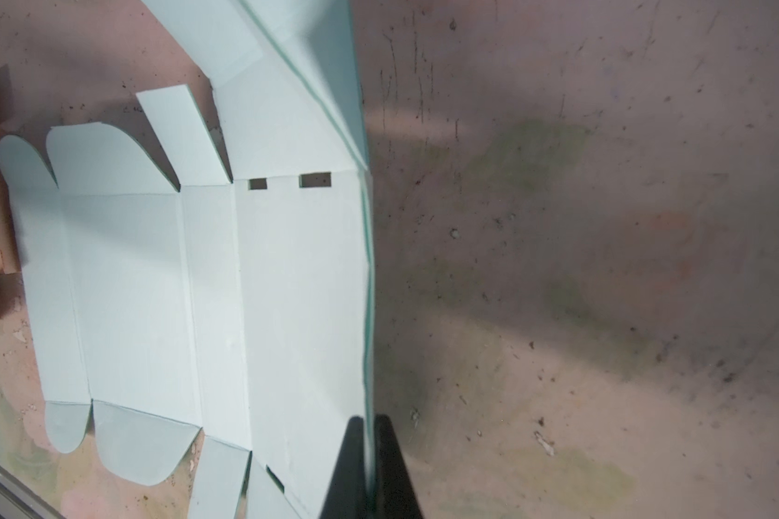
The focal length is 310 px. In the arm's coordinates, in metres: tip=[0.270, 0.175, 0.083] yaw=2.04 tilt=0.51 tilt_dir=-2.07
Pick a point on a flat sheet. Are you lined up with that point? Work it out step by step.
Flat sheet: pixel (288, 275)
Where the gripper would land: (403, 351)
Error right in the image ≈ -0.039 m
Error up in the image ≈ 0.040 m
Image right, in the arm's axes = (cos(yaw), sin(yaw)) = (cos(2.04), sin(2.04)) = (-0.452, 0.892)
Image up, in the arm's axes = (-sin(yaw), cos(yaw)) = (-0.892, -0.452)
Move = error right · image right + error up · image up = -0.039 · (-0.452, 0.892) + 0.040 · (-0.892, -0.452) = (-0.018, -0.053) m
Target = tip + move = (0.270, 0.175) + (-0.018, -0.053) = (0.252, 0.122) m
Distance to move = √((-0.018)² + (-0.053)²) = 0.056 m
Lined up (within 0.02 m)? 0.056 ≥ 0.02, so no
